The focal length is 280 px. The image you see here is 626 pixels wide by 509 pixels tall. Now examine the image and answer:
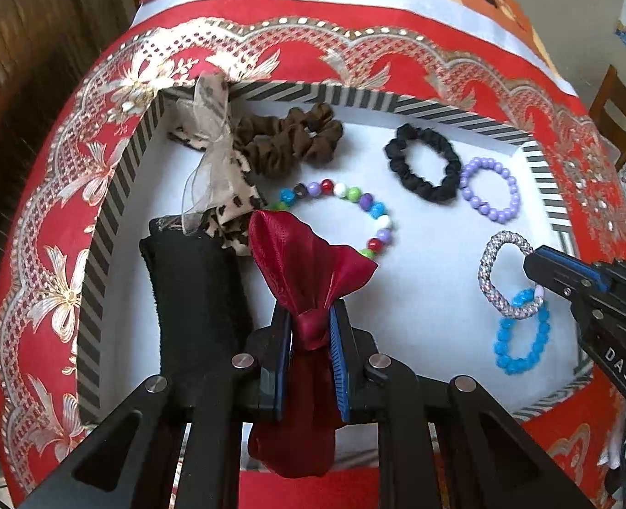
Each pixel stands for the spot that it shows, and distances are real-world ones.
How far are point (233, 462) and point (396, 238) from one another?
0.511 ft

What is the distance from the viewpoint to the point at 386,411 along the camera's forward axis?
0.204 feet

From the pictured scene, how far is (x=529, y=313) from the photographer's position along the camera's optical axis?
12.9 centimetres

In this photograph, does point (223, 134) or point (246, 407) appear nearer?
point (246, 407)

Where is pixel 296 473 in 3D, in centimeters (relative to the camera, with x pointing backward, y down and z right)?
(-8.6, 8.6, -0.6)

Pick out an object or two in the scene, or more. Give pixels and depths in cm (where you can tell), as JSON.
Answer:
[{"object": "leopard-print bow", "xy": [225, 185], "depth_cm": 13.4}, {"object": "dark red satin bow", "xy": [312, 258], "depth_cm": 11.7}, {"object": "shallow white tray", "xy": [427, 240], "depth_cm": 17.7}, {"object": "brown scrunchie", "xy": [294, 139], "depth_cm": 17.1}, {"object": "bright blue bead bracelet", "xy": [523, 336]}]

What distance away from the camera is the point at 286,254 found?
0.346 ft

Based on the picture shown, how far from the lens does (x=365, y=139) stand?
20.1 centimetres

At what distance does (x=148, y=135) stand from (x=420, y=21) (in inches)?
12.03

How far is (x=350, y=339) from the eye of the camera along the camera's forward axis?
92 mm

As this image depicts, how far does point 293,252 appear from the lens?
0.109 m

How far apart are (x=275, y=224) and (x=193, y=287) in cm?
5.1

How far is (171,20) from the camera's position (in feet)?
0.667

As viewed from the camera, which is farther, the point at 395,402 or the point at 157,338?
the point at 157,338

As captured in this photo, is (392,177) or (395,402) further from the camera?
(392,177)

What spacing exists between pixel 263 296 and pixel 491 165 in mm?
218

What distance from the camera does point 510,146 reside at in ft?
0.685

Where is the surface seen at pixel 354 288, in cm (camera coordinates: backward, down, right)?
(-12.6, 1.5, 1.9)
